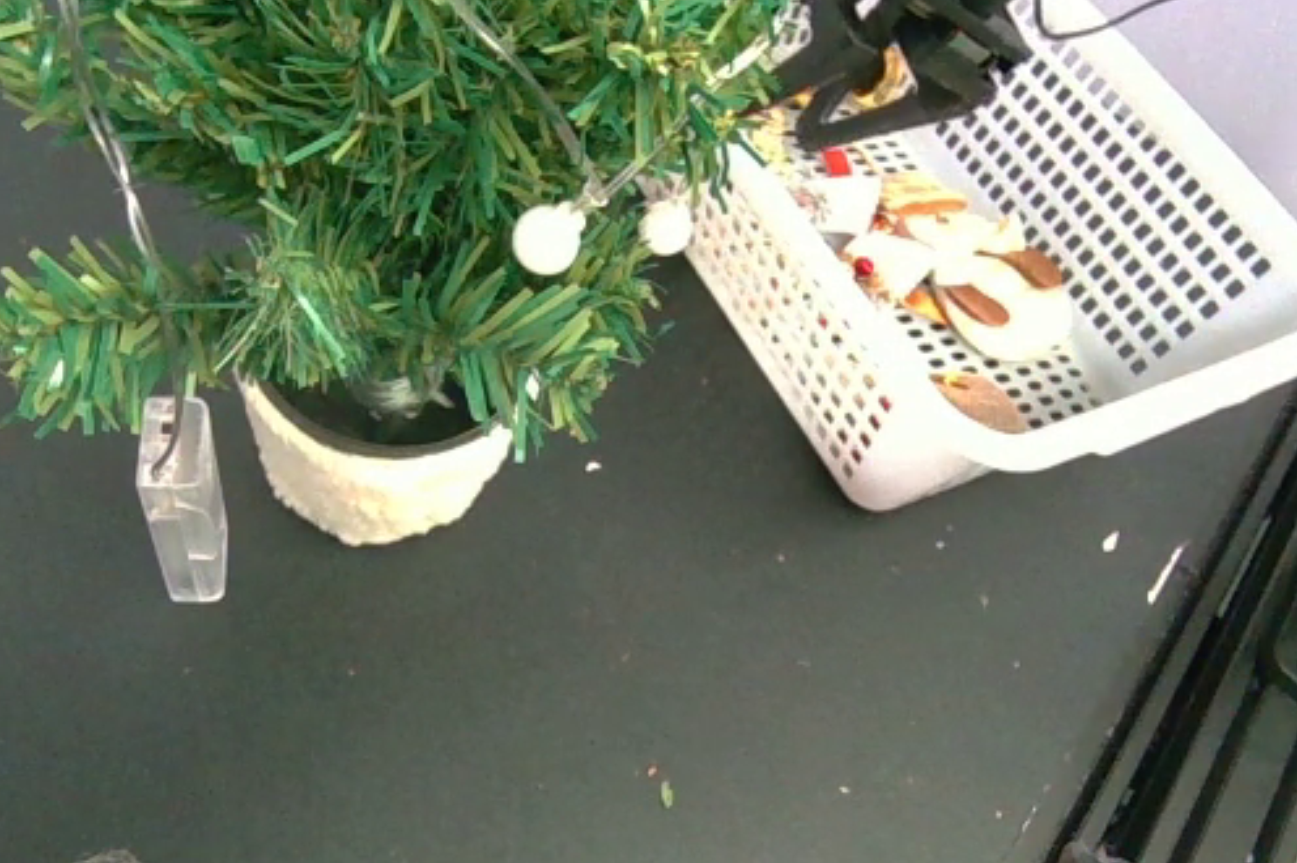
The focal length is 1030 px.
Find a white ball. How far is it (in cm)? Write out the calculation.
Pixel: (553, 228)
Edges: (549, 205), (549, 275)
Apparent span = 275 - 205 = 70 px
Physical span: about 1.5 cm
Distance from the camera = focal length * physical span / apparent span = 1030 * 1.5 / 70 = 22.1 cm
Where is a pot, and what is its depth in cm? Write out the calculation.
Pixel: (372, 495)
Edges: (260, 455), (477, 494)
Apparent span = sqrt((477 - 260)^2 + (494 - 455)^2) = 220 px
Physical span: about 7.6 cm
Distance from the camera = focal length * physical span / apparent span = 1030 * 7.6 / 220 = 35.6 cm
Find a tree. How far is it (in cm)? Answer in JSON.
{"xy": [283, 71], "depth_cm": 19.7}
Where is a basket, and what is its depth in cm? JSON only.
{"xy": [1209, 302], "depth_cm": 48.9}
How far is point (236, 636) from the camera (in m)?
0.352
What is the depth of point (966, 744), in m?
0.407
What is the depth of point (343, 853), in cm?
32.7
